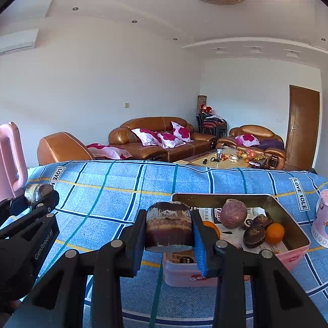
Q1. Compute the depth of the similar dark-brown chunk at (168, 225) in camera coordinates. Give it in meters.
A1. Depth: 0.089 m.

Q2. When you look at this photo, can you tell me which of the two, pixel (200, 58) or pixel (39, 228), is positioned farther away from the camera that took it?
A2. I'd go with pixel (200, 58).

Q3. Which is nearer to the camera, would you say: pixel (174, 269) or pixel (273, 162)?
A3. Pretty sure it's pixel (174, 269).

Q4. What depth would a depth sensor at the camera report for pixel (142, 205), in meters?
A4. About 0.297 m from the camera.

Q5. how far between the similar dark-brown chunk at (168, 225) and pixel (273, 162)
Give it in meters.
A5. That's roughly 3.194 m.

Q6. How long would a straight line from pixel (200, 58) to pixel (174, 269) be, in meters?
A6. Around 5.054 m, point to point.

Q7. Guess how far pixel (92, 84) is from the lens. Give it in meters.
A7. It's 2.042 m away.

